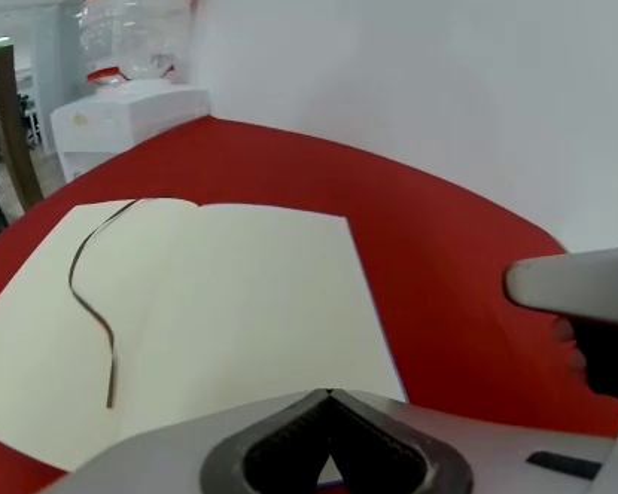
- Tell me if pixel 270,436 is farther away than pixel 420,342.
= no
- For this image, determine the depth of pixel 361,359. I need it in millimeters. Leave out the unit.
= 129
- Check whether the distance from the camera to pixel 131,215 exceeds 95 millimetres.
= yes
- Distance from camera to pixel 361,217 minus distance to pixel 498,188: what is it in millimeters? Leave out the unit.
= -248
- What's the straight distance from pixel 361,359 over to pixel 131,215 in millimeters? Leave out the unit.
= 228
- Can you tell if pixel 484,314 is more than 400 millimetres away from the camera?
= no
